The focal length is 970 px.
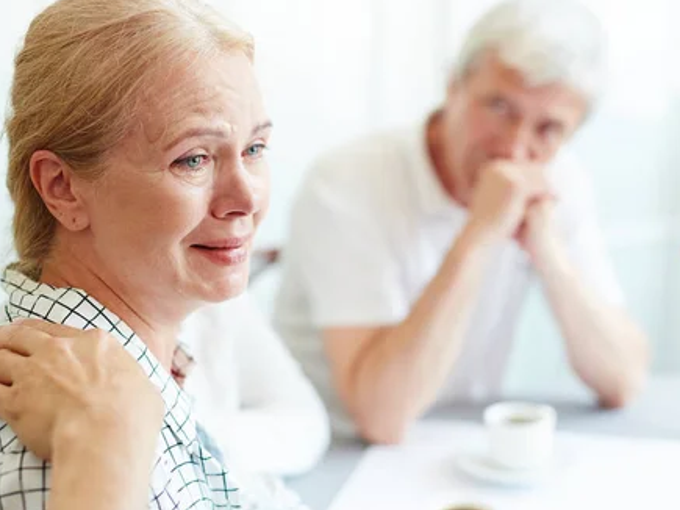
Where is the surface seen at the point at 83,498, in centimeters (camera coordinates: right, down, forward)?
(-20, 19, 76)

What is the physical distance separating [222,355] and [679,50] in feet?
6.58

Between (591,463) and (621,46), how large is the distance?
1808 mm

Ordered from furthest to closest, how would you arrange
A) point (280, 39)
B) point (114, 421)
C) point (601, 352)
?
1. point (280, 39)
2. point (601, 352)
3. point (114, 421)

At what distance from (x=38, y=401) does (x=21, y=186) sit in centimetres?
27

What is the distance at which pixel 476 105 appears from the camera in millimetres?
1790

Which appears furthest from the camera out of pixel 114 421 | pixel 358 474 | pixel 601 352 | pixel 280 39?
pixel 280 39

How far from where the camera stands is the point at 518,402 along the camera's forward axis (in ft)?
5.77

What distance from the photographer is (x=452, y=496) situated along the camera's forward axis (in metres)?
1.37

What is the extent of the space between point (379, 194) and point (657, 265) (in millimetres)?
1553

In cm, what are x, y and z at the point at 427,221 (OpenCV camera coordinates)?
(17, -7, 192)

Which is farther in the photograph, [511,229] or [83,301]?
[511,229]

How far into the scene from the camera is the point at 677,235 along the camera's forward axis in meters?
3.07

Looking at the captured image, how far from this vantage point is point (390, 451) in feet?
5.11

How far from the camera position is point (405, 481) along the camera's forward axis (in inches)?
56.7

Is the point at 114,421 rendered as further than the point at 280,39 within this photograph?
No

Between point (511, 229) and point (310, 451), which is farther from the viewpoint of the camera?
point (511, 229)

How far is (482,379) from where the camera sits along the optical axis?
6.73 feet

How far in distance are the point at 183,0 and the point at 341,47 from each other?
1810 millimetres

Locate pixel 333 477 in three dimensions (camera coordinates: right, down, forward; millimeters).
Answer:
(-10, 338, 1465)

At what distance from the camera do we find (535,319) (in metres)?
3.18

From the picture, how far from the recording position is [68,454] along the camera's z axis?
0.78 metres

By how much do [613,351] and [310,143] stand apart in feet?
4.14
